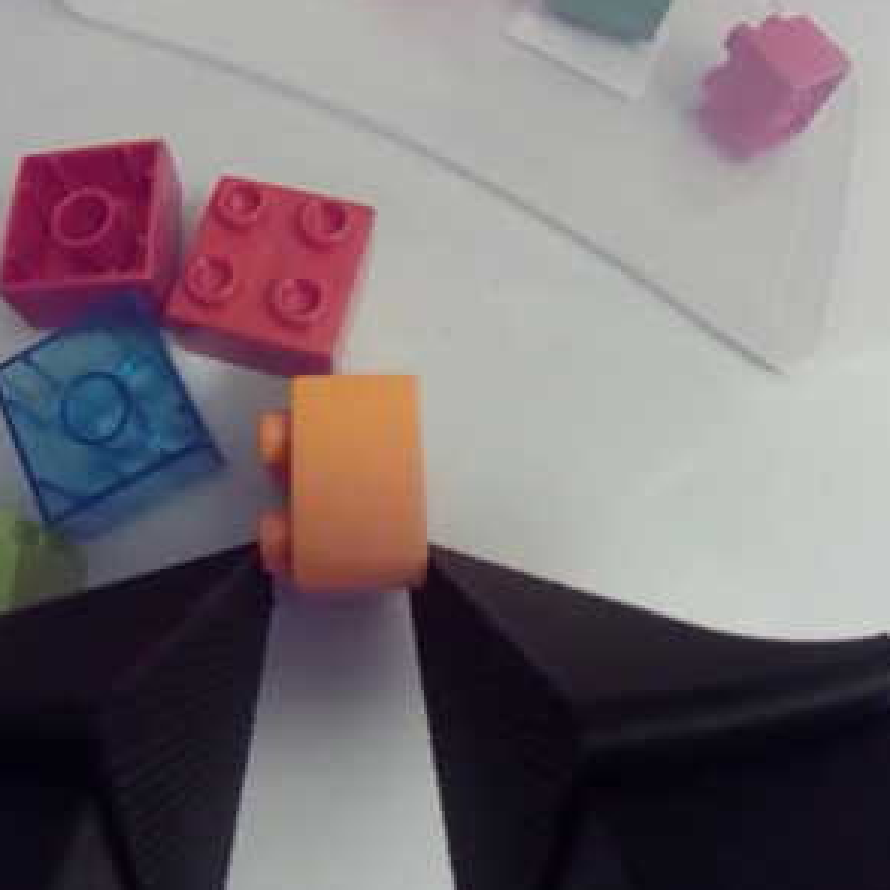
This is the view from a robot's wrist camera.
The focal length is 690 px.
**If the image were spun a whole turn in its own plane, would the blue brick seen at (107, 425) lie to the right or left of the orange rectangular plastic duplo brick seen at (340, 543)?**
left

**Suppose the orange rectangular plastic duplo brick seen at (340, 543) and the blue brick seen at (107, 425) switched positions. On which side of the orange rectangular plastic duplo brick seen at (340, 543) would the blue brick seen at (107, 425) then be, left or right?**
right

